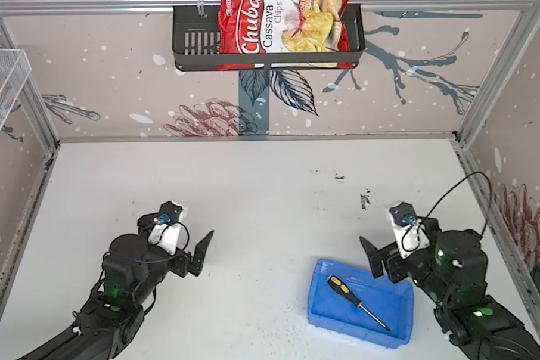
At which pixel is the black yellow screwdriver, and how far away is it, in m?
(341, 286), 0.919 m
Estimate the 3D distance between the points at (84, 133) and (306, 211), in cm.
67.8
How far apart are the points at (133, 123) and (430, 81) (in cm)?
81.8
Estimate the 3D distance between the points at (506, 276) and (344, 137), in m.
0.535
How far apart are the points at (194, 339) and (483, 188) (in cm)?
87.0
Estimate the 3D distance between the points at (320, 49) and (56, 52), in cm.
64.2
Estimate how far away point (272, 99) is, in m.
1.186
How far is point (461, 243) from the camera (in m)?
0.627
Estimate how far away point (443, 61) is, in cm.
108.9
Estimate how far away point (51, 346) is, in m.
0.530
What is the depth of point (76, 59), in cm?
108.4
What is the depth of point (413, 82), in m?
1.143
